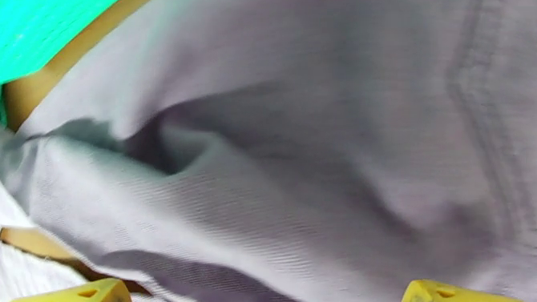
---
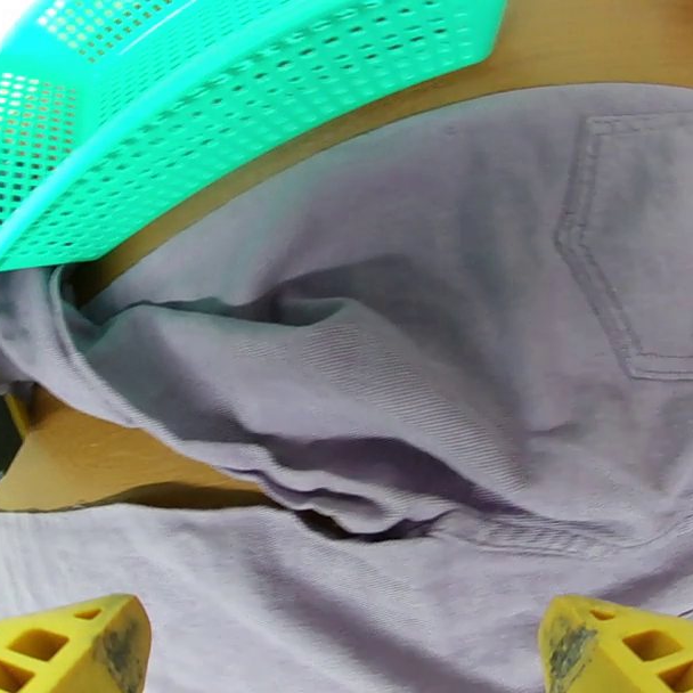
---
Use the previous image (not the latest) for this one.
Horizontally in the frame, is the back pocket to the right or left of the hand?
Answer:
right
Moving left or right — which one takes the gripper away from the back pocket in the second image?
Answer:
left
